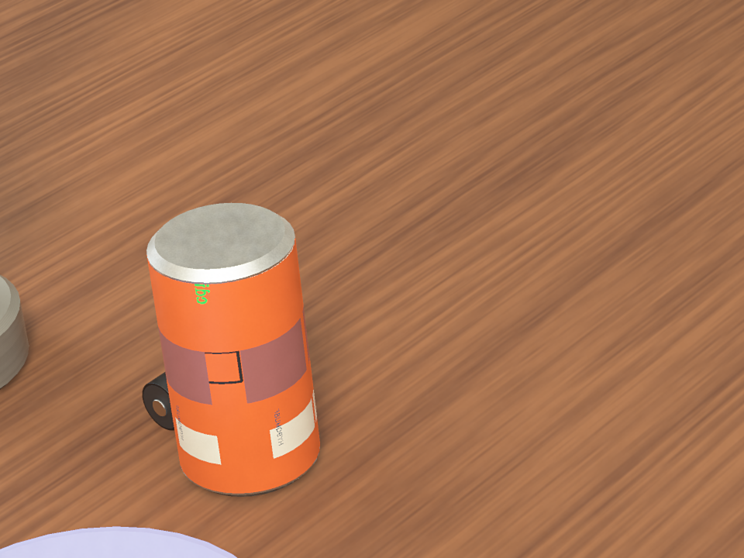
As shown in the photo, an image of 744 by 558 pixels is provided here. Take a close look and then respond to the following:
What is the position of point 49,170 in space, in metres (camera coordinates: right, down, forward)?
(-0.188, -0.064, 1.352)

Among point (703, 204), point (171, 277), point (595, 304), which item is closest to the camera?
point (171, 277)

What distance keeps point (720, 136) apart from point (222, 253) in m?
0.410

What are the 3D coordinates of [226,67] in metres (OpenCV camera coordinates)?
(-0.091, -0.133, 1.450)

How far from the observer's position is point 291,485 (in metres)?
1.066

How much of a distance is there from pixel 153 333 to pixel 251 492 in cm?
16.1

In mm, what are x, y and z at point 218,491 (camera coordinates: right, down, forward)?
(-70, 97, 1058)

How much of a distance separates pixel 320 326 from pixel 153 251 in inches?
7.10

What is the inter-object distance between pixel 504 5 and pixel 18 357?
0.475m

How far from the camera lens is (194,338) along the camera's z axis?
3.331ft

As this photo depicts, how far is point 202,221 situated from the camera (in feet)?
3.397

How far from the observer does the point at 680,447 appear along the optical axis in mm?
1065

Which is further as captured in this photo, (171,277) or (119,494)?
(119,494)

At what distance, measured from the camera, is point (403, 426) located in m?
1.098

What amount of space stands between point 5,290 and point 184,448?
16.4cm

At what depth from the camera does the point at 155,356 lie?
1170 millimetres

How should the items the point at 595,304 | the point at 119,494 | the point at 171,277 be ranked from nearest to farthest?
the point at 171,277 < the point at 119,494 < the point at 595,304

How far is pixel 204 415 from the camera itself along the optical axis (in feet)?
3.402

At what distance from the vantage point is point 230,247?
101.3 cm

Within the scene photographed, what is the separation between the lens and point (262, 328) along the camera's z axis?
1.015m

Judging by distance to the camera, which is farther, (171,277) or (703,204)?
(703,204)

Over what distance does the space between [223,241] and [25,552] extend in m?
0.160
